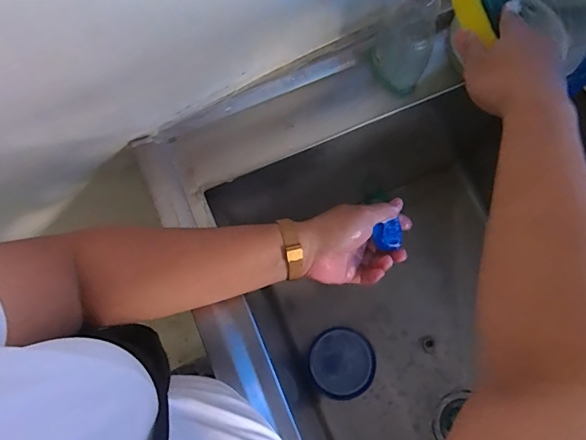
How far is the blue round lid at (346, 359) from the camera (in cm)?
78.6
